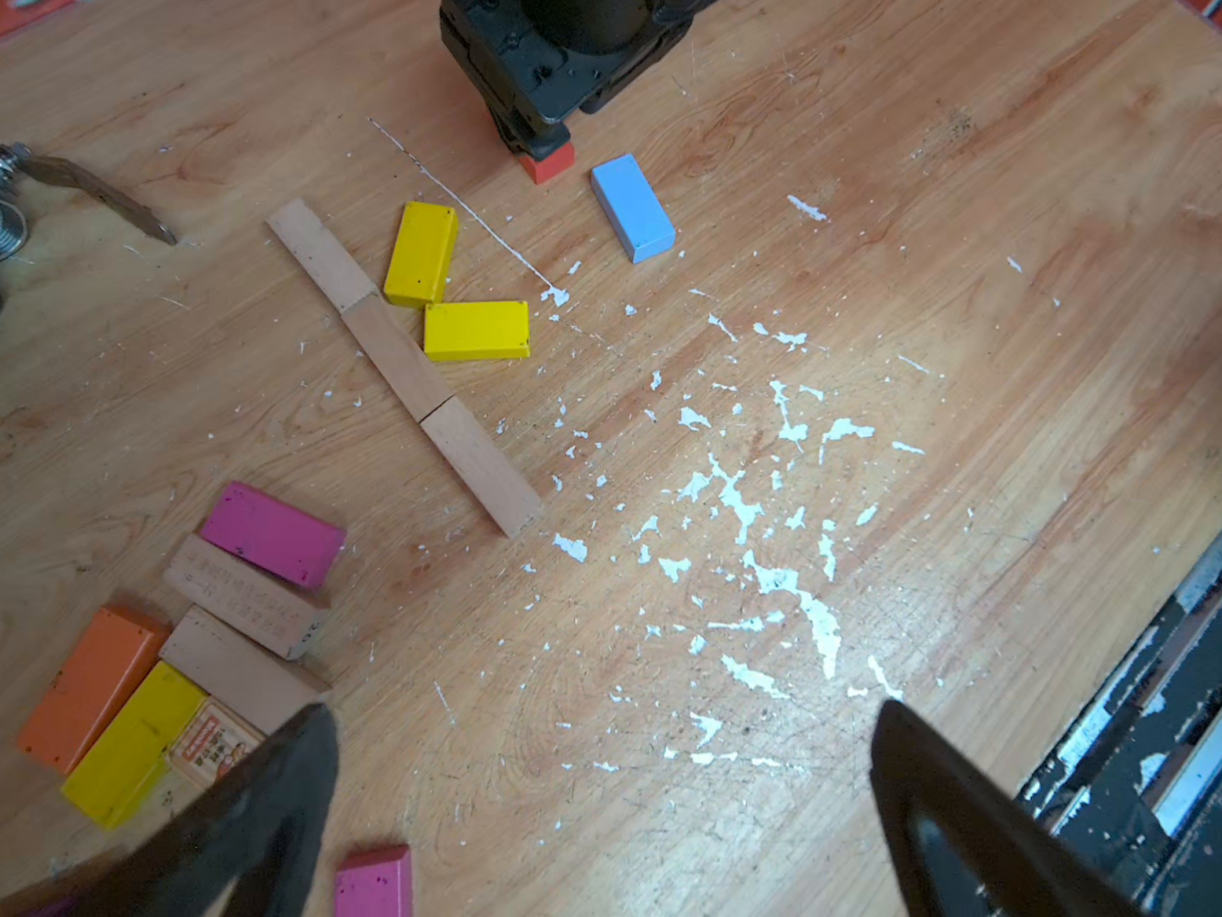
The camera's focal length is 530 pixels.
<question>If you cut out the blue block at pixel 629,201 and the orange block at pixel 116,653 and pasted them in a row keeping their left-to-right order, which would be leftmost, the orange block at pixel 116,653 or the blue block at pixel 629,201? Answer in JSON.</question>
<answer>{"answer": "the orange block"}</answer>
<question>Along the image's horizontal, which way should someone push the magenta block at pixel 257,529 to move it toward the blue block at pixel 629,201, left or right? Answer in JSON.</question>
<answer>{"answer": "right"}</answer>
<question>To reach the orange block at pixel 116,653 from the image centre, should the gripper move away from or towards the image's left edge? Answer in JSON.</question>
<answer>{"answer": "towards"}</answer>
